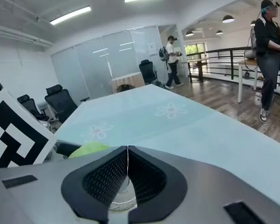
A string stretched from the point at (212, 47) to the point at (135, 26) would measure 15 ft.
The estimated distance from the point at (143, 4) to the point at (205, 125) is 14 ft.
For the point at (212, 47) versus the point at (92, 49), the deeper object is the point at (212, 47).
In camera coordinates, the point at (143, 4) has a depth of 8 ft.
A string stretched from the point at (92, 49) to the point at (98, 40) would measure 1 ft.
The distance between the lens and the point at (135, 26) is 9 ft.
